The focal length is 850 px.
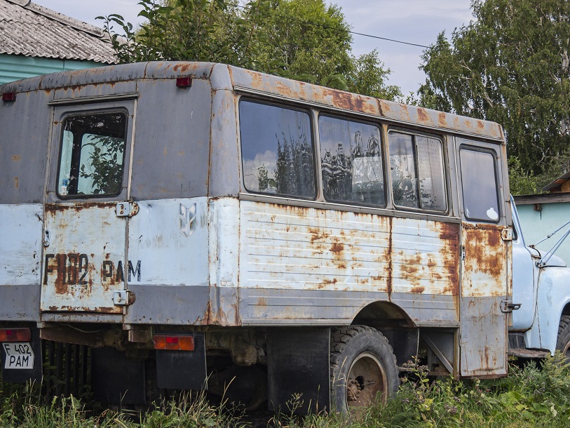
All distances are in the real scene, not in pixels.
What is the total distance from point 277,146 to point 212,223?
0.91 metres

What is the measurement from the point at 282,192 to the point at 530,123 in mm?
33376

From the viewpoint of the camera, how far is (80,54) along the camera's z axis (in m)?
11.8

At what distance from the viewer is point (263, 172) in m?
6.01

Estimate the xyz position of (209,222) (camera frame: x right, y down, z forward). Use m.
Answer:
(-0.50, 0.05, 5.59)

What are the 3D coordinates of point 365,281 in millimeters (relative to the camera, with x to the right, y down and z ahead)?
(634, 527, 6669)

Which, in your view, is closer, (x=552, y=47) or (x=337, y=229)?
(x=337, y=229)

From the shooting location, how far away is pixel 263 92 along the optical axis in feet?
19.7

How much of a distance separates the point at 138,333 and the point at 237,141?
1516mm

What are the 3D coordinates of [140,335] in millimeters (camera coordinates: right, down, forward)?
(-1013, 849, 5948)

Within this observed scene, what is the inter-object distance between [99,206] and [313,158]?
5.32 ft

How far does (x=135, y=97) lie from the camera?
6048 mm

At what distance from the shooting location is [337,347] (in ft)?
21.5

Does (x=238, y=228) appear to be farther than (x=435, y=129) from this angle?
No

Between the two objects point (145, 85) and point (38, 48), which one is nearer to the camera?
point (145, 85)

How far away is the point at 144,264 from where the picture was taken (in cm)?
580

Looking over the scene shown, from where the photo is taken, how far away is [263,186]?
19.6 ft

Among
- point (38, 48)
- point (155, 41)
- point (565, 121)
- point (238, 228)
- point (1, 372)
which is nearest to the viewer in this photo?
point (238, 228)

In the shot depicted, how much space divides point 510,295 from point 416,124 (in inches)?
83.6

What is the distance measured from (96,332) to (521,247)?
4.75 m

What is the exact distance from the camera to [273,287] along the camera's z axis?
5865 mm

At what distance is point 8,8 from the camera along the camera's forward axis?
12898mm

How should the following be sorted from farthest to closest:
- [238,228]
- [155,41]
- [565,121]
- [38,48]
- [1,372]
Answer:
[565,121] → [38,48] → [155,41] → [1,372] → [238,228]
